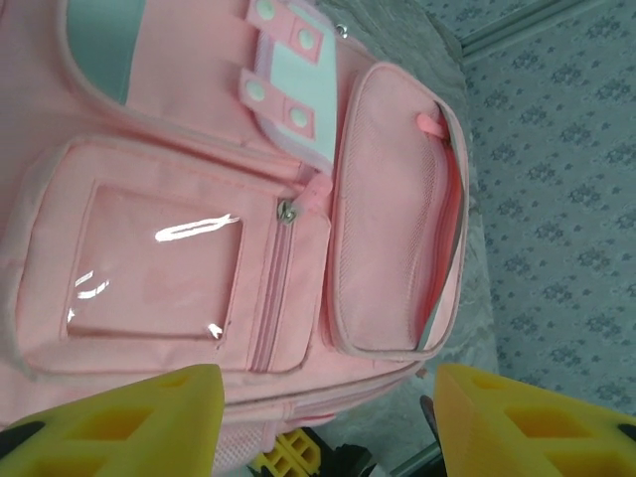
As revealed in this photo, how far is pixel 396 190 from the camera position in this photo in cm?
29.9

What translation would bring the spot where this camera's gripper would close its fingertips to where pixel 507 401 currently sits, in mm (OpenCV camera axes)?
(32, -5, -22)

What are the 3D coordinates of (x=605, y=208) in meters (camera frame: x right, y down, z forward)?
(0.494, -0.054, 0.673)

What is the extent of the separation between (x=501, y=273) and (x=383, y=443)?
0.470 metres

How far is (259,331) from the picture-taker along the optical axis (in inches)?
8.69

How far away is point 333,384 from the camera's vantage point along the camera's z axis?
10.88 inches

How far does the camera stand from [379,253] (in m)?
0.283

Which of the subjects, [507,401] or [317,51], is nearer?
[507,401]

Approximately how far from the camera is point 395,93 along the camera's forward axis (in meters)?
0.304

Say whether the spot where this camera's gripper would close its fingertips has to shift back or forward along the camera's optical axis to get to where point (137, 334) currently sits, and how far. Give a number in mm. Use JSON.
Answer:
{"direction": "forward", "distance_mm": 94}

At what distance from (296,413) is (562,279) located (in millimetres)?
653

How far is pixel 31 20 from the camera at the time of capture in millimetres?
170

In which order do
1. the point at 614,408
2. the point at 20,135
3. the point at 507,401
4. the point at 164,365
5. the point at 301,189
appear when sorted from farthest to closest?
the point at 614,408
the point at 301,189
the point at 164,365
the point at 20,135
the point at 507,401

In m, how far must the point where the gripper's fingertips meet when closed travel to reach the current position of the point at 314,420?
0.197

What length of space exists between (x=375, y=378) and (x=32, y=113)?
0.891ft

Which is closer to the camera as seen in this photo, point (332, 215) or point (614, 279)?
point (332, 215)

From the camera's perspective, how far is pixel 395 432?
0.483 m

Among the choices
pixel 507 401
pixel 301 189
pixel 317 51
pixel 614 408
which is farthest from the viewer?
pixel 614 408

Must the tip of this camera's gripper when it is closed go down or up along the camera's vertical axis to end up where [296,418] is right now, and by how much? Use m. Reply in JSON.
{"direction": "down", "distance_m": 0.086}

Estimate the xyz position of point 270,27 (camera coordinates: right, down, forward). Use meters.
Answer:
(-0.032, -0.131, 0.239)

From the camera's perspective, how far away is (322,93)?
0.863 ft

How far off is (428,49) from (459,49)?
14.7cm

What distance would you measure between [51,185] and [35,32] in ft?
0.234

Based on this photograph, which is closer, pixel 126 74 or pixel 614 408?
pixel 126 74

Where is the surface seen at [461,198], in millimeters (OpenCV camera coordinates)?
(115, -34, 324)

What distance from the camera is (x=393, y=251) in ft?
0.965

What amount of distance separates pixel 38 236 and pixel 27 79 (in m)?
0.071
